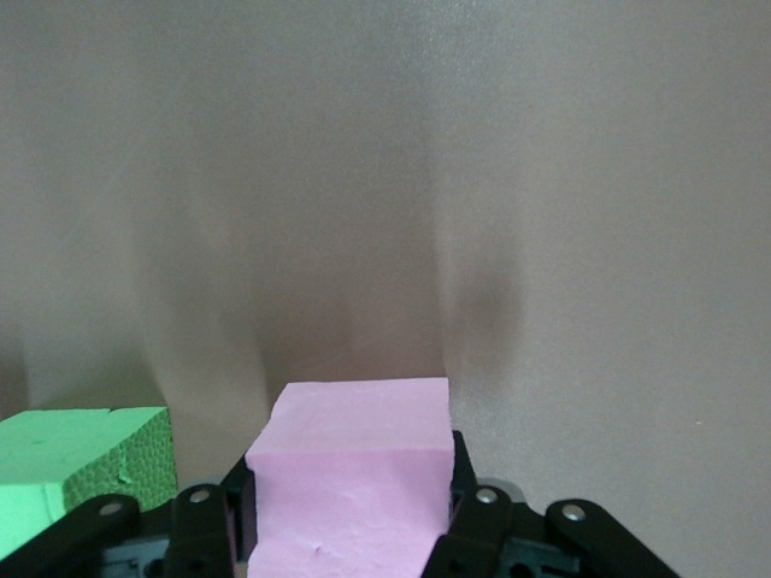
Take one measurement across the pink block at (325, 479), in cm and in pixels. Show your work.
Actual size ≈ 5.4 cm
Opposite edges: (256, 481), (451, 477)
Size in the image = √((451 - 256)² + (481 - 477)²) = 195 px
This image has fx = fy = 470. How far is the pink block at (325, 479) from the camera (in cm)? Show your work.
Distance = focal length × actual size / size in the image = 470 × 5.4 / 195 = 13.0 cm
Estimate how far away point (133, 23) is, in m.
0.167
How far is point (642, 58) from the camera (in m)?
0.159
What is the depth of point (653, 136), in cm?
16.2
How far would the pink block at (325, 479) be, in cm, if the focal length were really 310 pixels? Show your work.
Distance = focal length × actual size / size in the image = 310 × 5.4 / 195 = 8.6 cm
